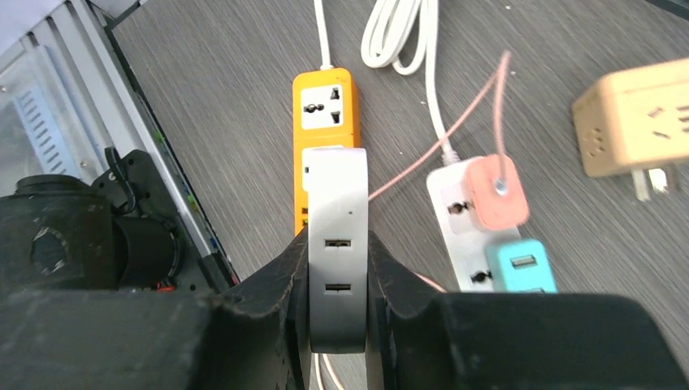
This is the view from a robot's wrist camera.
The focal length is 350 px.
Does nudging the beige adapter on its right side, as the camera sees it, move it closer or farther, relative to the white strip @ [455, 212]?
a: closer
b: farther
Answer: a
Filling the blank in 'the white strip @ [455, 212] is to the ___ of the beige adapter', which word makes it false, left or right?
a: left
b: right
Answer: b
If every pixel's x is replaced by the image width minus x, which side of the white plug @ [335, 187] does the pink plug @ [498, 193] land on, right or left?
a: right
b: left
Answer: b
Suppose a light puff of air blows the orange power strip @ [327, 106] slightly toward the camera's right. Do the orange power strip @ [327, 106] and the teal plug @ [519, 265] end up closer together or further apart?
a: further apart
b: closer together
Answer: b
Explaining to a person looking back at the camera: is the white plug @ [335, 187] on their left or right relative to the pink plug @ [498, 193]?
a: left
b: right
Answer: b
If pixel rows were numbered from the bottom of the photo upward, which of the white strip @ [455, 212] or the beige adapter would sit on a higher-numbered row?
a: the white strip
b: the beige adapter
Answer: b
